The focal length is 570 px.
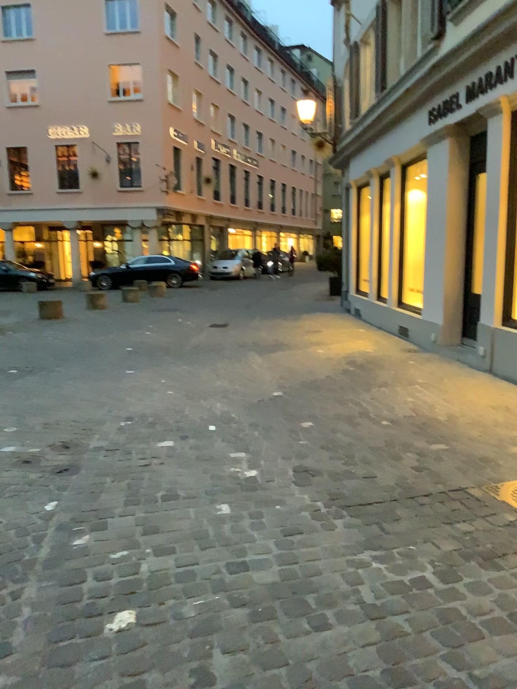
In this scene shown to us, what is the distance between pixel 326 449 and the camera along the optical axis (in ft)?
12.3

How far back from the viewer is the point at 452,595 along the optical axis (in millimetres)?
2119

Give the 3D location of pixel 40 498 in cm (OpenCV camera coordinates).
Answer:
(-118, 88, 311)

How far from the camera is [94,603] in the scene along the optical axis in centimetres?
215

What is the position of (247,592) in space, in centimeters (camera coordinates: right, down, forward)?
(-4, 98, 219)

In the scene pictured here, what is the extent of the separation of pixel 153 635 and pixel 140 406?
3046mm

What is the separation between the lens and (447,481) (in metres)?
3.14

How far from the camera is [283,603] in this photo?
2.12 metres

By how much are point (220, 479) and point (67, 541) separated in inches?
38.1

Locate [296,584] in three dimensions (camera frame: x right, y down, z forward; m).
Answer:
(0.15, 0.97, 2.23)

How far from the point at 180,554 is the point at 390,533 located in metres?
0.95

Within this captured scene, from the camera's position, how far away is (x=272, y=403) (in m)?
4.93

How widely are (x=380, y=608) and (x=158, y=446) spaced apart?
7.11 ft

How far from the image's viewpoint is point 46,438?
4109mm

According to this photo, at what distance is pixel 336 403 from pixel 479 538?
2.34 meters

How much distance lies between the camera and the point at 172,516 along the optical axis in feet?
9.33

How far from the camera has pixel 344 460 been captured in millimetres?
3549
